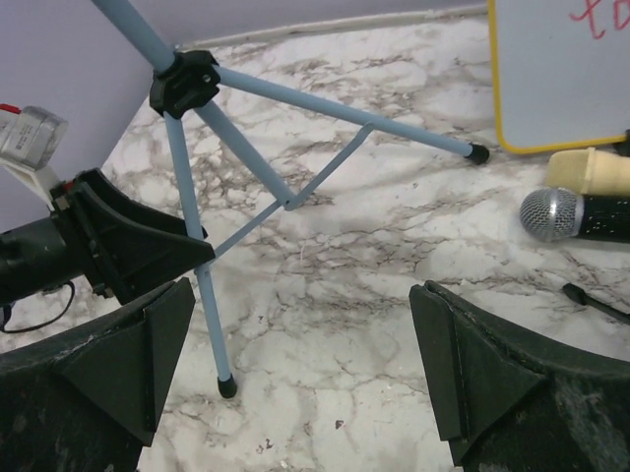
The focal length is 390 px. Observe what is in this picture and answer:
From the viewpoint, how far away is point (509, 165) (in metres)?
0.423

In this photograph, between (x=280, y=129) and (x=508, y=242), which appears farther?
(x=280, y=129)

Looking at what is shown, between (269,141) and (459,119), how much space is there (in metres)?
0.282

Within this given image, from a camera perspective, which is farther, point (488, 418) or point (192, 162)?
point (192, 162)

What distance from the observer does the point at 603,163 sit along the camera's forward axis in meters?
0.337

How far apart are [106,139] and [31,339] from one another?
1.409 ft

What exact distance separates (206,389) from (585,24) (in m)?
0.530

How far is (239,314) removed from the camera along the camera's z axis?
1.577 ft

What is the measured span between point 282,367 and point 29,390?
1.238 ft

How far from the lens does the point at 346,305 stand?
428mm

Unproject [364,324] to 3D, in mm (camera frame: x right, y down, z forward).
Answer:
(49, 90, 410)

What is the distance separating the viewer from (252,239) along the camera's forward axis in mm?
526

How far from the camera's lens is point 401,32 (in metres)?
0.594

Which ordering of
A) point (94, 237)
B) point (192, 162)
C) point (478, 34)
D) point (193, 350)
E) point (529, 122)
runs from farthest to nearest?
1. point (192, 162)
2. point (478, 34)
3. point (193, 350)
4. point (529, 122)
5. point (94, 237)

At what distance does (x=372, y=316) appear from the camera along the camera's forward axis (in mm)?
410

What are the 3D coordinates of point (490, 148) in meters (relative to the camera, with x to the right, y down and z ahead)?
(0.199, -0.104, 0.442)

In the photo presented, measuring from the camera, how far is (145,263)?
0.315 m

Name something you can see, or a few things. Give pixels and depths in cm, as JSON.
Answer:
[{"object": "silver grille", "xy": [551, 211], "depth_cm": 33.5}]
